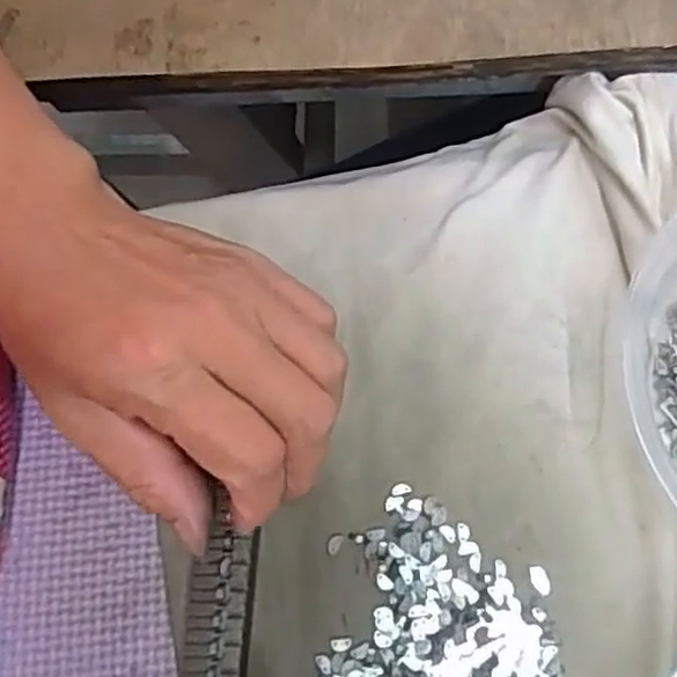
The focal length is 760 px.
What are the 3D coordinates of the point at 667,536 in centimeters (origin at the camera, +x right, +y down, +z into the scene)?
(11.4, 6.8, 25.3)

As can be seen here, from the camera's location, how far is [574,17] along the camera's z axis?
0.27m

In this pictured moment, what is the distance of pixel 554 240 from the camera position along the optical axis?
0.909ft

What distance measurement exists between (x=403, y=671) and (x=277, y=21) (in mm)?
233

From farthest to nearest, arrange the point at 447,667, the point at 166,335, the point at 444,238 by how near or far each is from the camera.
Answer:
1. the point at 444,238
2. the point at 447,667
3. the point at 166,335

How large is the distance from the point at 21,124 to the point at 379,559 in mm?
188

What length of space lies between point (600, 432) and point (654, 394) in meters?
0.02

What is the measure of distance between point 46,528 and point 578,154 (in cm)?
23.5

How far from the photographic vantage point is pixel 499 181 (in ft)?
0.95

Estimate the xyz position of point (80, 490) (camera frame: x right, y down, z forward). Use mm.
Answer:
(-85, 50, 290)

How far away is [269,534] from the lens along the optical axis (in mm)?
271

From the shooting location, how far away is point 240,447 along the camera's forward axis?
22.3 centimetres

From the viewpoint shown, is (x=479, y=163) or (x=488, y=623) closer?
(x=488, y=623)

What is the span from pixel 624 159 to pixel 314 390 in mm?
142

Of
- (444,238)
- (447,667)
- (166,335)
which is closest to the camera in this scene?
(166,335)

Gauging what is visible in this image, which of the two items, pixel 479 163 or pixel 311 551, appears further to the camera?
pixel 479 163

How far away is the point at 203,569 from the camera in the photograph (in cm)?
26.7

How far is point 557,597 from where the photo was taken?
9.90 inches

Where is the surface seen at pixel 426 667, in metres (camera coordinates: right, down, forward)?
(0.030, 0.104, 0.254)

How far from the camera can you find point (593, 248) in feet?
0.91

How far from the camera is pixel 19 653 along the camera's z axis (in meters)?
0.28

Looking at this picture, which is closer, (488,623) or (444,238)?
(488,623)

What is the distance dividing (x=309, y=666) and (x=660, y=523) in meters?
0.12
